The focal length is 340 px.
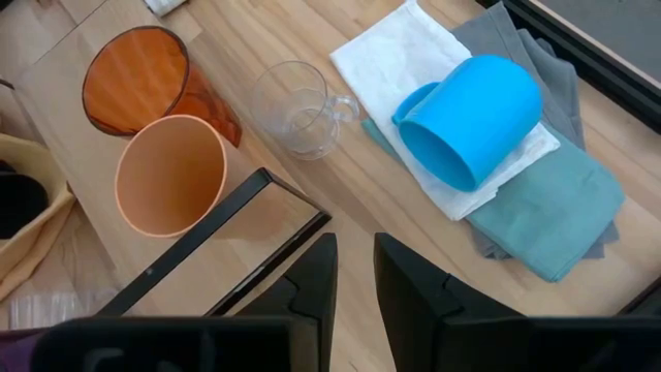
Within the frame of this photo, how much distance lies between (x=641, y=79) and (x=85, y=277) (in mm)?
620

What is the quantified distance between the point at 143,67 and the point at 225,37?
0.18 metres

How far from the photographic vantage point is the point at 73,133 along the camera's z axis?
390mm

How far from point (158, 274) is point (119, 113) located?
0.507ft

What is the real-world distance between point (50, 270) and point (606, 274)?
23.52 inches

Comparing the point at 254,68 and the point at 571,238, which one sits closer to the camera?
the point at 571,238

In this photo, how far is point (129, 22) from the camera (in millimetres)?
412

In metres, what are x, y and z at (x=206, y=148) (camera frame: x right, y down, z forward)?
(-0.086, -0.028, 0.235)

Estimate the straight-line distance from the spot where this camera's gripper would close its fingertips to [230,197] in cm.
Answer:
9.6

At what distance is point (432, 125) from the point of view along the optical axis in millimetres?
251

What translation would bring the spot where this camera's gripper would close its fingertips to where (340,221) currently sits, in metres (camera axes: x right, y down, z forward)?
(0.002, 0.016, 0.236)

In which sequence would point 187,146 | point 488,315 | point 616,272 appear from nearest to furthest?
point 488,315 → point 187,146 → point 616,272

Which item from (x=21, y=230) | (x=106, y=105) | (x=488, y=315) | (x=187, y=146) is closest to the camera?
(x=488, y=315)

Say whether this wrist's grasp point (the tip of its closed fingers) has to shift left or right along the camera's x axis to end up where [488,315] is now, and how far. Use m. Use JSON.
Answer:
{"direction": "right", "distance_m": 0.017}

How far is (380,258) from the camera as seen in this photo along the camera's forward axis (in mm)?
100

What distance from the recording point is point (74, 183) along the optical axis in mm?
373

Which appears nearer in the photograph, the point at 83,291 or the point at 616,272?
the point at 616,272

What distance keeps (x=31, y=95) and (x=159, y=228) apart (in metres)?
0.37

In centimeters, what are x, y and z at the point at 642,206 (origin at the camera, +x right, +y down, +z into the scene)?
(27.7, 1.6, 29.1)

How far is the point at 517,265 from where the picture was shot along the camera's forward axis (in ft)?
0.98

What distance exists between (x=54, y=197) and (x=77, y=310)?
139mm

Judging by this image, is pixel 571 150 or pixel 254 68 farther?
pixel 254 68

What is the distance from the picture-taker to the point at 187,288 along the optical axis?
0.32m

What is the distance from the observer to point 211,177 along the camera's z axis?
0.27m

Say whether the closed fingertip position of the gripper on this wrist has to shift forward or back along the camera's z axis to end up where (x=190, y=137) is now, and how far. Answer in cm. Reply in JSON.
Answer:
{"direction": "forward", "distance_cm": 11.5}

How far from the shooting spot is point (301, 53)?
1.322ft

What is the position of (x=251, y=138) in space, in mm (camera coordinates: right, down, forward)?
(-79, -51, 343)
